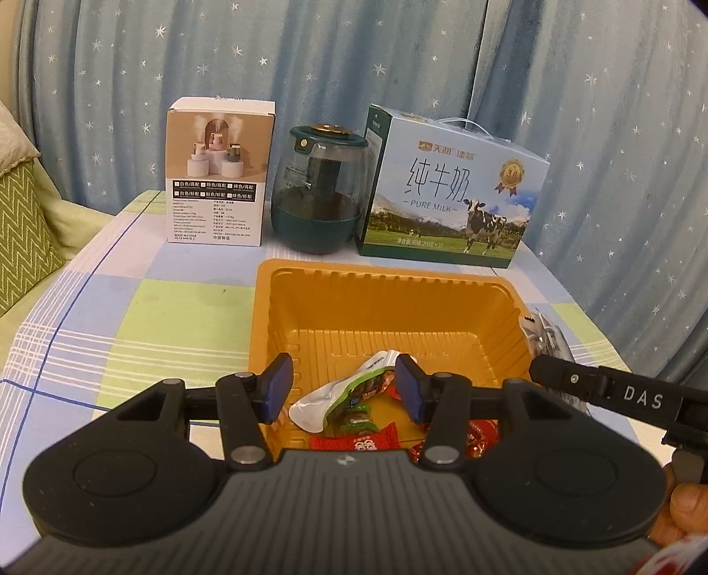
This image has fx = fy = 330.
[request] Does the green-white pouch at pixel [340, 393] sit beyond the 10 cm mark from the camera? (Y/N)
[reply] Y.
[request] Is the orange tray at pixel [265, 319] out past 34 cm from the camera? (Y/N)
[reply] N.
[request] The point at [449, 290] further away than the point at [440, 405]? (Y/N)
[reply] Y.
